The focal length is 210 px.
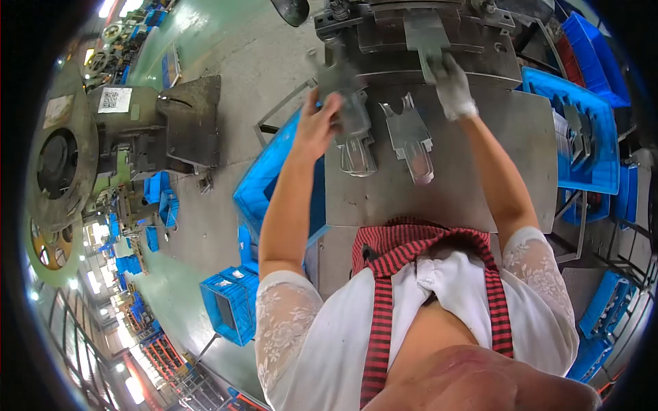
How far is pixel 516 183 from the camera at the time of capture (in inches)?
9.44

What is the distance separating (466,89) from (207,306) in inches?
64.94

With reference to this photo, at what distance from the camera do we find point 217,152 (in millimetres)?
1552

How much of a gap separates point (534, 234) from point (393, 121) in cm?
33.1

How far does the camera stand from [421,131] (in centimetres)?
38.1

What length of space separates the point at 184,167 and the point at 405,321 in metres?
2.021

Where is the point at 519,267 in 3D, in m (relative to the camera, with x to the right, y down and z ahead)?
(0.217, 0.067, 0.186)

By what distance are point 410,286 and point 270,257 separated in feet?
0.707

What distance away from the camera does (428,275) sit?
0.242 m

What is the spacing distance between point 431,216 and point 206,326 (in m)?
3.970

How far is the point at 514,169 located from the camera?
0.246 meters

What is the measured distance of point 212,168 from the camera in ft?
5.297

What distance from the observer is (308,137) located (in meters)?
0.296

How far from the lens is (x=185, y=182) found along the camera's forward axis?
73.89 inches

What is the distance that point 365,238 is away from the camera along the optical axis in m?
0.483

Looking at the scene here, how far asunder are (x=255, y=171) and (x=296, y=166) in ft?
1.292

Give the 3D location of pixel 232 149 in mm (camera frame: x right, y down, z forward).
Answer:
(-949, -542, 1541)

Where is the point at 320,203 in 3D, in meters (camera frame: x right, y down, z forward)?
(-0.061, -0.024, 0.543)
